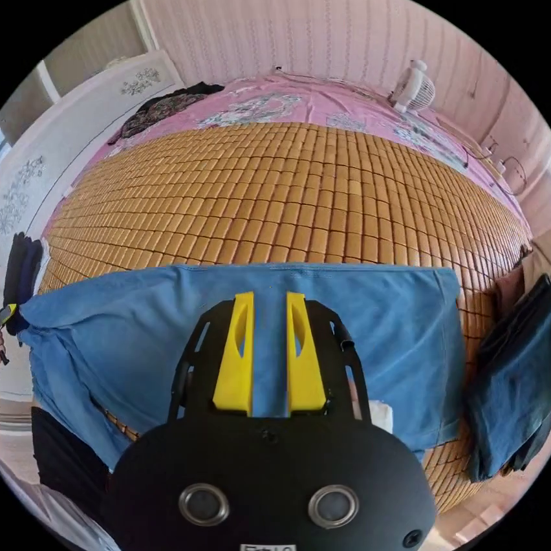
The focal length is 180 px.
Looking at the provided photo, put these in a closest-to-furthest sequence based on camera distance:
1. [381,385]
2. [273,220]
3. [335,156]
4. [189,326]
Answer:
[381,385], [189,326], [273,220], [335,156]

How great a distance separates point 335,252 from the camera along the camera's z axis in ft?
0.657

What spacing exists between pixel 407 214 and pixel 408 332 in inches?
6.64

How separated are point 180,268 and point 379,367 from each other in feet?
0.803

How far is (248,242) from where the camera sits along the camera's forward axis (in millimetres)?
216

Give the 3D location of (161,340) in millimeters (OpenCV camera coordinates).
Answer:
(-128, 70, 169)

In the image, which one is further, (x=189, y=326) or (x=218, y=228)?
(x=218, y=228)

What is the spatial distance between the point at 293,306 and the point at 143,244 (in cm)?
25.5

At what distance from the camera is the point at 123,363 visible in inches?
6.23

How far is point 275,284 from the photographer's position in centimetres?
18.5

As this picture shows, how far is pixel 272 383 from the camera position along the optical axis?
0.146 m

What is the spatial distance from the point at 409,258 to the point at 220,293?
0.228 meters

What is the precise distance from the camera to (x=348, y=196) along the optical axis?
0.761ft

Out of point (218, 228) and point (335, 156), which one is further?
point (335, 156)

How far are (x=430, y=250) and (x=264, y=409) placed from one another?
277 mm

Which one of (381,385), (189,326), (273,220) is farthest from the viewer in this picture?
(273,220)

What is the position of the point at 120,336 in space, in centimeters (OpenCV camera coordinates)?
(-20.0, 7.3, 17.2)

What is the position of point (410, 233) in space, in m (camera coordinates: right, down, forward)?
(0.182, -0.061, 0.203)

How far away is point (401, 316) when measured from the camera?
0.159 metres

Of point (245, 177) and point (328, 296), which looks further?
point (245, 177)

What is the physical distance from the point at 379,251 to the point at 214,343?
0.203m

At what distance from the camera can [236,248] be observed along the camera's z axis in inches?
8.46

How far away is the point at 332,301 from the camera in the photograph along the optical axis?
0.565 feet
